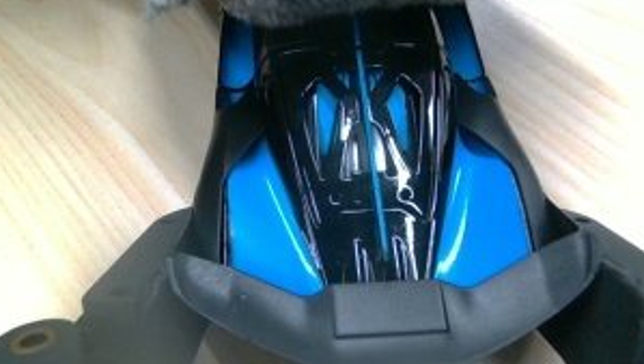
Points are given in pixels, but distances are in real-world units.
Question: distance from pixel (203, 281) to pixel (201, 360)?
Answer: About 1.6 in apart.

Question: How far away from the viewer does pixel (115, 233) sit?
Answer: Roughly 4.5 in from the viewpoint.

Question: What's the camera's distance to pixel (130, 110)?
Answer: I'd say 5.3 in.

